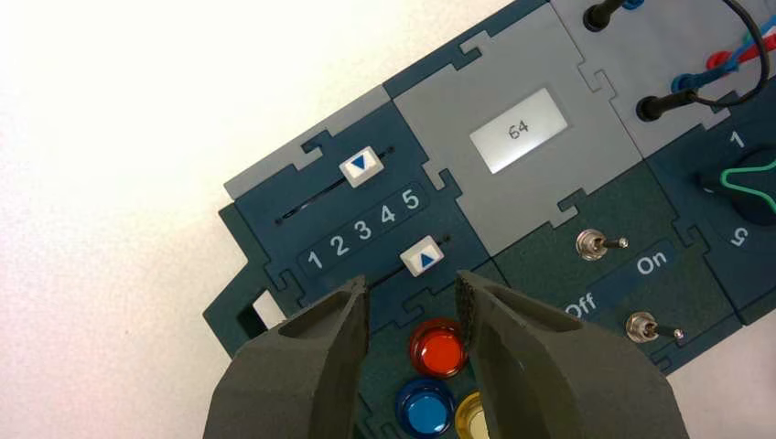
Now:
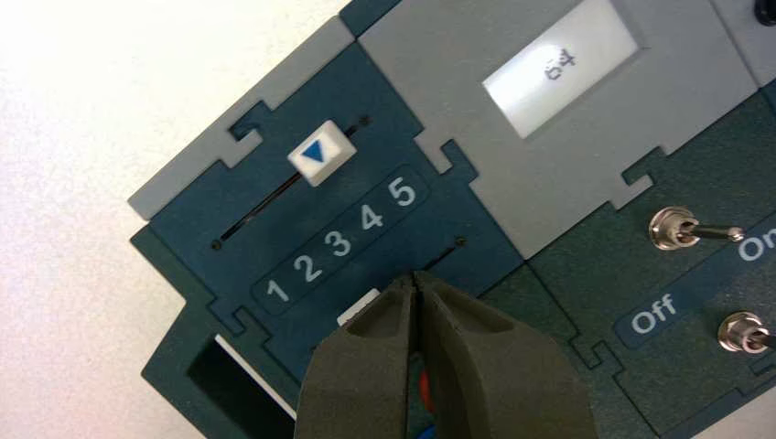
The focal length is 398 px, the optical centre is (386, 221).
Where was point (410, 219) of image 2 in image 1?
[414, 219]
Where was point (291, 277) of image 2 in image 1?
[327, 251]
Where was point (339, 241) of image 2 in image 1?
[363, 228]
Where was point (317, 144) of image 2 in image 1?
[361, 158]
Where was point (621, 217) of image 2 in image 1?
[557, 233]
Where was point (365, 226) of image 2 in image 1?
[383, 220]
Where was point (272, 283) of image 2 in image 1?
[312, 253]
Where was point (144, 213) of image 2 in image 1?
[232, 194]
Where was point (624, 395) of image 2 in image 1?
hidden
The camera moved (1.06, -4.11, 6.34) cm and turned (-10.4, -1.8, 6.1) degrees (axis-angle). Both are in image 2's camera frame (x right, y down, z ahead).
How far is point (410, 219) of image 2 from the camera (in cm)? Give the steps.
In image 1: (414, 219)
Lens distortion: small
Without the rotation = (414, 219) rotated by (10.4, 1.8, -6.1) degrees = (423, 142)
Disparity in y = 142 - 219 = -77 px
Pixels from centre = 142 - 221 = -79 px
Depth = (focal length * move down - pixels from centre * move ahead) / disparity = (398 * (-4.11) - (-79) * 6.34) / (-77) = (-1635.78 - (-500.86)) / (-77) = -1134.92 / (-77) = 14.7 cm
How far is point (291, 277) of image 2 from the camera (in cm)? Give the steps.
In image 1: (327, 251)
Lens distortion: small
Without the rotation = (327, 251) rotated by (10.4, 1.8, -6.1) degrees = (339, 184)
Disparity in y = 184 - 277 = -93 px
Pixels from centre = 184 - 221 = -37 px
Depth = (focal length * move down - pixels from centre * move ahead) / disparity = (398 * (-4.11) - (-37) * 6.34) / (-93) = (-1635.78 - (-234.58)) / (-93) = -1401.2 / (-93) = 15.1 cm
